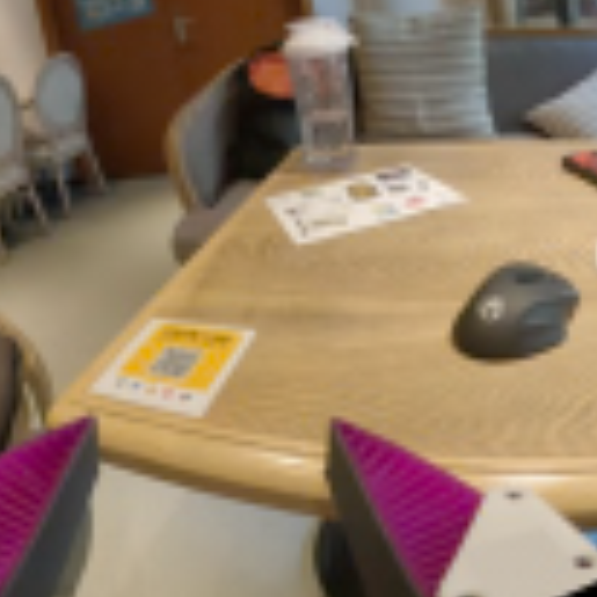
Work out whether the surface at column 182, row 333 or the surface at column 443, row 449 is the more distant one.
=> The surface at column 182, row 333.
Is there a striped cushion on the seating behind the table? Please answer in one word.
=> Yes
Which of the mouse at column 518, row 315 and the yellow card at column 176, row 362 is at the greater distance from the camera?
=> The yellow card.
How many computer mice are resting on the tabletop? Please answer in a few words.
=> One computer mouse
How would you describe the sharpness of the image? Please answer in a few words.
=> Blurry and low in detail
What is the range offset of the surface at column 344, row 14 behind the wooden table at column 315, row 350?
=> Approximately 221.0 centimetres.
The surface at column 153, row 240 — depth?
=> Approximately 253.0 centimetres.
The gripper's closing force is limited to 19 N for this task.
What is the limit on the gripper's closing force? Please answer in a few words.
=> 19 N
